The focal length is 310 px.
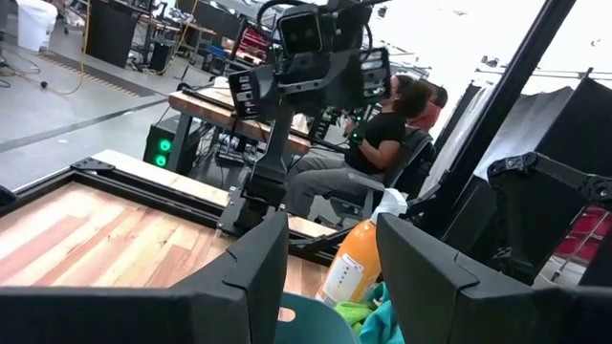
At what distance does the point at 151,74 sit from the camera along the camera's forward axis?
5.27 metres

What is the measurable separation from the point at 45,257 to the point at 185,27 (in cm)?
542.0

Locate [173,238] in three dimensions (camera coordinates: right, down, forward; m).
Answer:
(-0.255, 0.122, 0.585)

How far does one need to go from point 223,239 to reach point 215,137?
236.7 cm

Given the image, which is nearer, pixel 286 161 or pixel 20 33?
pixel 286 161

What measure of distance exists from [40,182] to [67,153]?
7.152 ft

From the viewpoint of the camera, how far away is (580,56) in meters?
3.56

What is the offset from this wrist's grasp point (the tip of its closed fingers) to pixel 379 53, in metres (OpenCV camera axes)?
(0.065, -0.148, 0.217)

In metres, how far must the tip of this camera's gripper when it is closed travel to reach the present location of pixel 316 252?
0.60

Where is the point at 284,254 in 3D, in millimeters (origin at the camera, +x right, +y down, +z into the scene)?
(-7, 24, 93)

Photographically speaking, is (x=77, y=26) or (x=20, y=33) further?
(x=77, y=26)

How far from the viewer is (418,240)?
0.08 metres

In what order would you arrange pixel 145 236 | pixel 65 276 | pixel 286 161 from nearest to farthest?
pixel 65 276
pixel 145 236
pixel 286 161

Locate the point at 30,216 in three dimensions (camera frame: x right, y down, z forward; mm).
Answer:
(-451, 68, 496)

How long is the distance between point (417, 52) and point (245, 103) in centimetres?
515.7

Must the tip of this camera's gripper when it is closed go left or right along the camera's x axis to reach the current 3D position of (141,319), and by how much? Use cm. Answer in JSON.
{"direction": "left", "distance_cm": 2.9}

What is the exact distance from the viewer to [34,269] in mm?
418

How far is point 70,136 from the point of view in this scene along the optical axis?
251.4cm

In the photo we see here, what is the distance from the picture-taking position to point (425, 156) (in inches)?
79.17

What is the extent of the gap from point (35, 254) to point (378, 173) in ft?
5.95

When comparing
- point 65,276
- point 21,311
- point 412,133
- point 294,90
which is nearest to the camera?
point 21,311

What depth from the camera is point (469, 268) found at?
6.7 cm

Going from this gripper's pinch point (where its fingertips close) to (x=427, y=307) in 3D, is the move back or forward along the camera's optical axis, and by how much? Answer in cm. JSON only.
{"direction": "back", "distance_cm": 3.8}

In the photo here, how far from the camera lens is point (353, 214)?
1.99m

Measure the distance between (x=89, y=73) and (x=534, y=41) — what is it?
502.4 cm

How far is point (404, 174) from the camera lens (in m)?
1.97

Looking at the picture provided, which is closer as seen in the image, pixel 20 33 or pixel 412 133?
pixel 412 133
